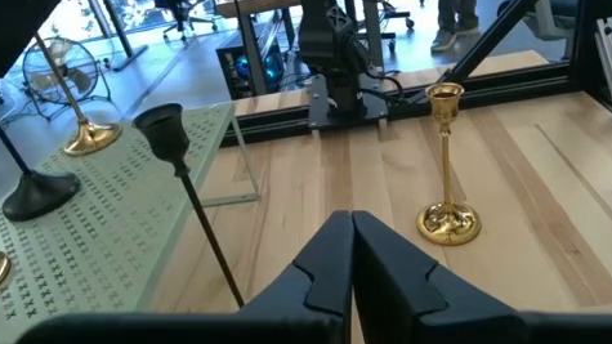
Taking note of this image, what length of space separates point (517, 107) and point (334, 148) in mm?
295

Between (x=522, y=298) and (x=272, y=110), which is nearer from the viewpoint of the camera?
(x=522, y=298)

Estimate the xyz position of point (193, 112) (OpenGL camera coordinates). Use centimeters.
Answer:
(-13.8, 7.3, -51.5)

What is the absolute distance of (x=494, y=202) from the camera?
0.480 m

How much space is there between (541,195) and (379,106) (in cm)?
28.6

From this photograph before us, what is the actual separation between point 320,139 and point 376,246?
23.80 inches

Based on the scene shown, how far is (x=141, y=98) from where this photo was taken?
3.315 metres

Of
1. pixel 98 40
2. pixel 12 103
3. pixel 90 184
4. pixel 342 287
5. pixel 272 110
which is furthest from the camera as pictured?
pixel 98 40

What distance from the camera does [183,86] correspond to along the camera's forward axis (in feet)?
10.934

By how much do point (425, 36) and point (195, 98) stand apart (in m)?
1.871

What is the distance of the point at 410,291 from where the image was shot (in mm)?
64

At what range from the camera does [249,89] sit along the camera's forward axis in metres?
2.549

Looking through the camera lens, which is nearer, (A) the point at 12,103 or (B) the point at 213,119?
(B) the point at 213,119

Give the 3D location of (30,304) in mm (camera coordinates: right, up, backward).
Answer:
(-192, -92, -294)

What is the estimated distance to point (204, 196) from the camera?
0.614m

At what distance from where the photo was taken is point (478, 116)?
644mm

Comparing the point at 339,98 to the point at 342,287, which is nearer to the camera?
the point at 342,287

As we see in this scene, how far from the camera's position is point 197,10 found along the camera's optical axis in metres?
4.031

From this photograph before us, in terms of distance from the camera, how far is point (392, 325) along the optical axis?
70 mm

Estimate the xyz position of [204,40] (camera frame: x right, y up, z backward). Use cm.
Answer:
(-107.6, 139.0, -438.8)

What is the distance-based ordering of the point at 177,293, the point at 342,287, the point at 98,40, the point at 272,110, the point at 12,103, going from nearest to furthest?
the point at 342,287 < the point at 177,293 < the point at 272,110 < the point at 12,103 < the point at 98,40

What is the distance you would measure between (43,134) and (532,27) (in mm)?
3398

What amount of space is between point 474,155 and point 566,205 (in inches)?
5.44
